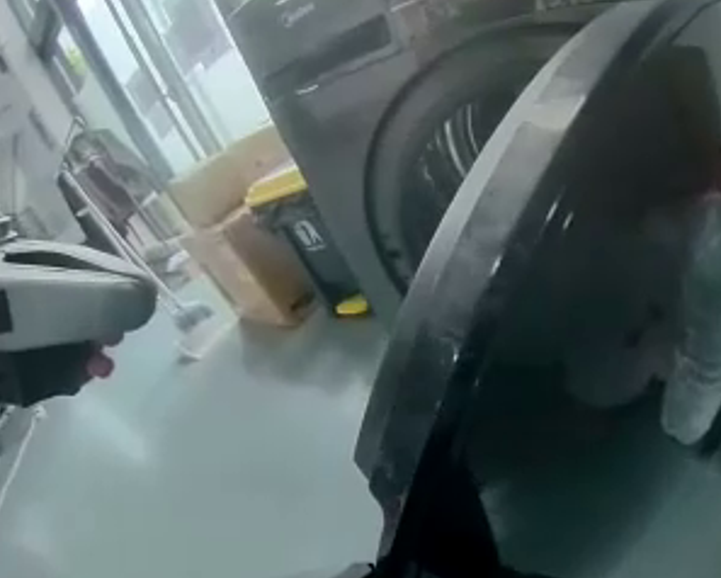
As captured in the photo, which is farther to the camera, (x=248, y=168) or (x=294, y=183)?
(x=248, y=168)

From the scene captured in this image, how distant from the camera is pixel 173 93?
239.1 cm

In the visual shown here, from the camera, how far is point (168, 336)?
2.189m

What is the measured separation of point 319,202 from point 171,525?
109.7 cm

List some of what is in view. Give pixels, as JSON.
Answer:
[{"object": "door", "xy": [581, 241]}]

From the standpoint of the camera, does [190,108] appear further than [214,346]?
Yes

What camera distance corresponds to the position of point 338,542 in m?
0.707

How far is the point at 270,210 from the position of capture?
1185 millimetres

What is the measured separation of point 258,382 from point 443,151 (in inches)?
45.24

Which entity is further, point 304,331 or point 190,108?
point 190,108

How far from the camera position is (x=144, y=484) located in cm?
120.0

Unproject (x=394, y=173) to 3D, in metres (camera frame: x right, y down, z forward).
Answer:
(0.040, -0.146, 0.470)

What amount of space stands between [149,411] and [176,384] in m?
0.180

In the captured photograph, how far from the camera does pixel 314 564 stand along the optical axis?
0.684 m

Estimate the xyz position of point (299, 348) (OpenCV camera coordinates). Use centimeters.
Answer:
(-23.4, 22.1, 140.1)

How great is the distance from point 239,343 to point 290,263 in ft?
1.512

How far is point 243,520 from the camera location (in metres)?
0.872

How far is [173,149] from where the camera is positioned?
9.253 ft
